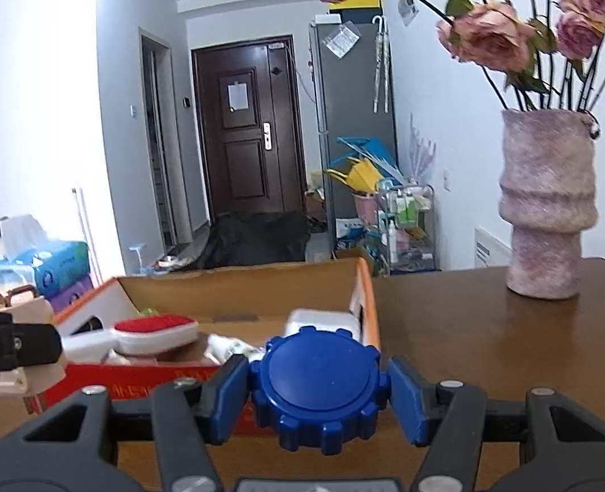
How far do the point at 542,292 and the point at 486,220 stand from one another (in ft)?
3.237

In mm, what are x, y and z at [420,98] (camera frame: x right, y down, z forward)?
(639, -816, 2142)

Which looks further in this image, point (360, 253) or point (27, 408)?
point (360, 253)

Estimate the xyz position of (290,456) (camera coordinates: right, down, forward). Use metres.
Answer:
(-0.010, 0.154, 0.282)

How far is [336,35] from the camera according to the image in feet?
9.157

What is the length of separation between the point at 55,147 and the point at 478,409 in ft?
10.357

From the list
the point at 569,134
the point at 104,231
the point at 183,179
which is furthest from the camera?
the point at 183,179

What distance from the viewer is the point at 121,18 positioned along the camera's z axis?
275.1 cm

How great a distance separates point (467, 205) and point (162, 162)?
305.1cm

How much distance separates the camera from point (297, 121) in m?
4.632

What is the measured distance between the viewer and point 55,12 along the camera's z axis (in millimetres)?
2302

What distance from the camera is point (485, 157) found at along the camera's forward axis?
1346 mm

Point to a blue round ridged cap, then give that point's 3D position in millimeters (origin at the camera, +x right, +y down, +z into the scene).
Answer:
[319,388], at (5, 45, 126)

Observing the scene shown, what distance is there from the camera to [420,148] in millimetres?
2255

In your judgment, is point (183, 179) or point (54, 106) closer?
point (54, 106)

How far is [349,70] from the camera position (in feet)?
9.390

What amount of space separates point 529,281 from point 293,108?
4433mm

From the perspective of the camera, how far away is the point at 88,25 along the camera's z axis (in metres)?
2.347
